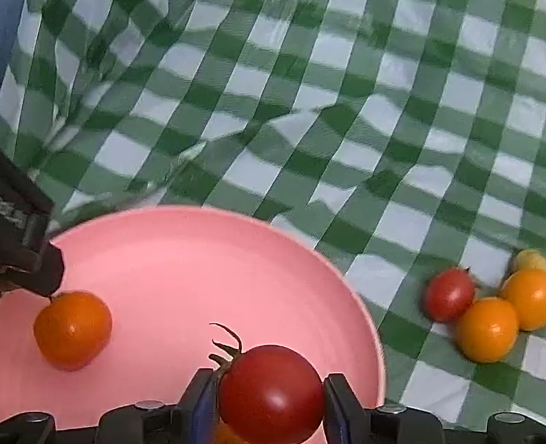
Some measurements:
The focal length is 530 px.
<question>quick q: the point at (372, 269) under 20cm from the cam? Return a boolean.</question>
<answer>false</answer>
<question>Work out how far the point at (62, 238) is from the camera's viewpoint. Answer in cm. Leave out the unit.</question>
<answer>28.2</answer>
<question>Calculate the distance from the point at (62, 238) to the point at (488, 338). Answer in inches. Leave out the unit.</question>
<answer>9.5</answer>
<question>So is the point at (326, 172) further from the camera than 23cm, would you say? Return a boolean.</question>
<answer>true</answer>
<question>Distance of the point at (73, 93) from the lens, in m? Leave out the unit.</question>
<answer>0.377</answer>
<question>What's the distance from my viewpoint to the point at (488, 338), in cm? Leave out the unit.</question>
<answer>27.3</answer>
